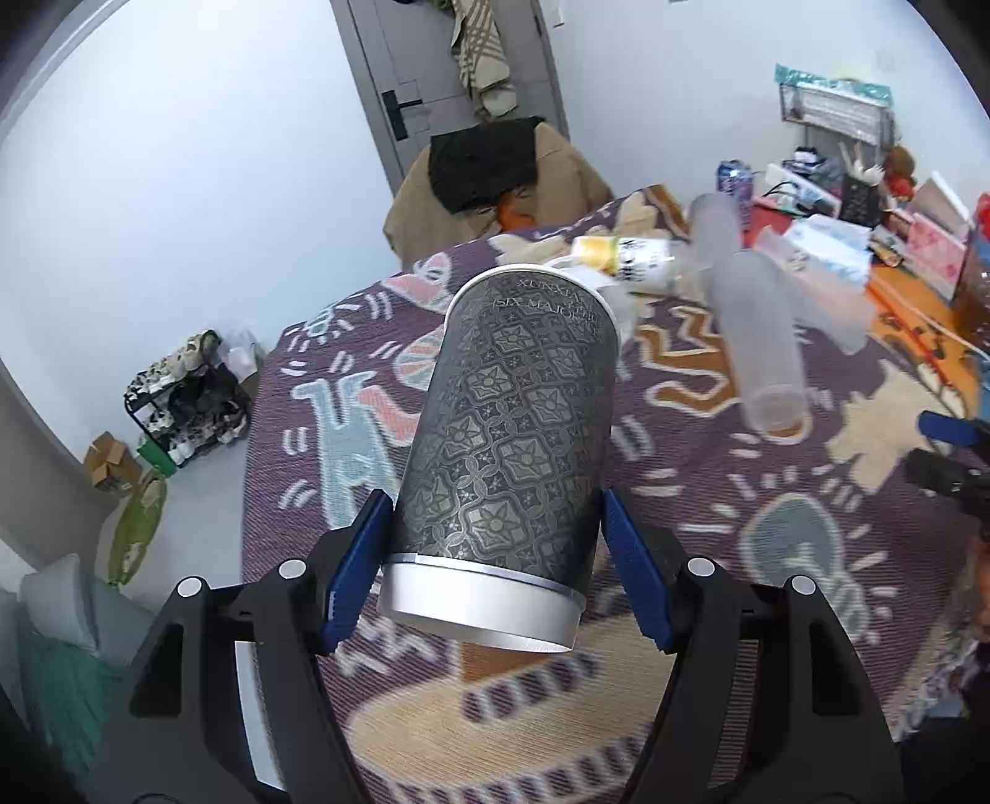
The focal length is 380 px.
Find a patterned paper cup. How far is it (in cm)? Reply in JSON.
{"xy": [500, 495], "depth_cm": 9.3}
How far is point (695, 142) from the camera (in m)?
0.91
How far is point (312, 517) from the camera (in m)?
0.27
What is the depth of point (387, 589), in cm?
9.4
